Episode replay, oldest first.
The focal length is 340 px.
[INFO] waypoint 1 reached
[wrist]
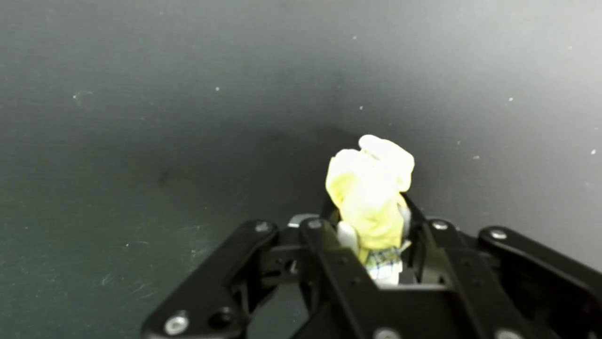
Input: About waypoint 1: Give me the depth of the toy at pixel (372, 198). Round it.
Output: 14 centimeters
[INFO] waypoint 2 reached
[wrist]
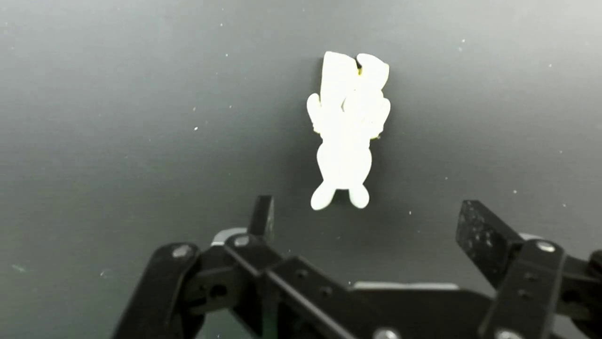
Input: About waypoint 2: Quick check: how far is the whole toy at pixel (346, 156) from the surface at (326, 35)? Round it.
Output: 7 centimeters
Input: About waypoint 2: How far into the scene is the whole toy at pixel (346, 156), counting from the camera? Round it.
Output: 22 centimeters
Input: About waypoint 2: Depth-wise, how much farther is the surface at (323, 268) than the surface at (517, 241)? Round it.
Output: 14 centimeters
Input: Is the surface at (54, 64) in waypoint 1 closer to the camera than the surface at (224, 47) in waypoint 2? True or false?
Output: true
